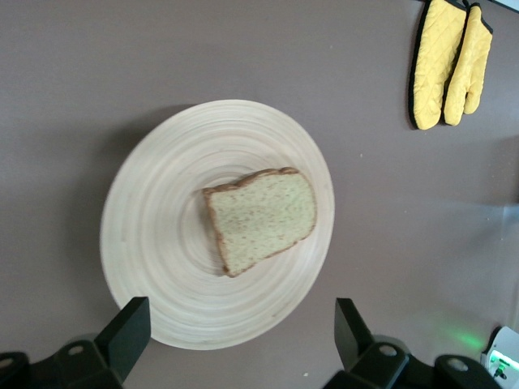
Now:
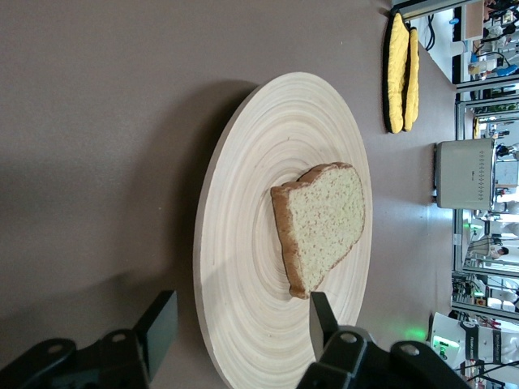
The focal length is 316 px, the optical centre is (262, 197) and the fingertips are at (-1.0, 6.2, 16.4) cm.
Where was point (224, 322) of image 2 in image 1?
[133, 279]
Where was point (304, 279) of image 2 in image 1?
[229, 262]
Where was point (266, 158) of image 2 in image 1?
[194, 166]
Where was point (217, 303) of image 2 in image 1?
[126, 266]
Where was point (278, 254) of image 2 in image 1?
[211, 240]
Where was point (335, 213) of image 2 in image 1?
[273, 212]
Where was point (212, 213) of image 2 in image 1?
[117, 209]
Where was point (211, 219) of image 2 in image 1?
[116, 213]
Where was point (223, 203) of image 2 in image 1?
[135, 202]
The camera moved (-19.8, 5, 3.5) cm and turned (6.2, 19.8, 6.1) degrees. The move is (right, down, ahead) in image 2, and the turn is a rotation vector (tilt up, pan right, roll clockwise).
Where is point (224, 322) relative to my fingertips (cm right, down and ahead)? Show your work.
In image 1: (133, 279)
Lens distortion: small
With the camera's turn undone = (133, 279) rotated by (-6.2, -19.8, -6.1) degrees = (-17, 367)
Disparity in x = -17 - 224 = -241 px
Pixels from centre = -17 - 262 = -279 px
Depth = (focal length * move right - pixels from centre * move ahead) / disparity = (316 * (-19.8) - (-279) * 3.5) / (-241) = (-6256.8 - (-976.5)) / (-241) = -5280.3 / (-241) = 21.9 cm
Right of the camera = (x - centre x) * depth / focal length = (224 - 262) * 21.9 / 316 = -2.6 cm
Down from the camera = (y - centre y) * depth / focal length = (322 - 197) * 21.9 / 316 = 8.7 cm
From the fingertips = (right, down, depth) - fingertips = (-2.6, 8.7, 21.9) - (-1.0, 6.2, 16.4) = (-1.6, 2.5, 5.5) cm
Is that point where the fingertips would close? no
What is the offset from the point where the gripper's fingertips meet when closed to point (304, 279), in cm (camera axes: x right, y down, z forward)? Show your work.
In image 1: (229, 262)
Lens distortion: small
With the camera's turn undone = (229, 262) rotated by (-6.2, -19.8, -6.1) degrees = (117, 318)
Disparity in x = 117 - 304 = -187 px
Pixels from centre = 117 - 262 = -145 px
Depth = (focal length * move right - pixels from centre * move ahead) / disparity = (316 * (-19.8) - (-145) * 3.5) / (-187) = (-6256.8 - (-507.5)) / (-187) = -5749.3 / (-187) = 30.7 cm
Right of the camera = (x - centre x) * depth / focal length = (304 - 262) * 30.7 / 316 = 4.1 cm
Down from the camera = (y - centre y) * depth / focal length = (279 - 197) * 30.7 / 316 = 8.0 cm
From the fingertips = (right, down, depth) - fingertips = (4.1, 8.0, 30.7) - (-1.0, 6.2, 16.4) = (5.1, 1.8, 14.3) cm
Is that point where the fingertips would close? no
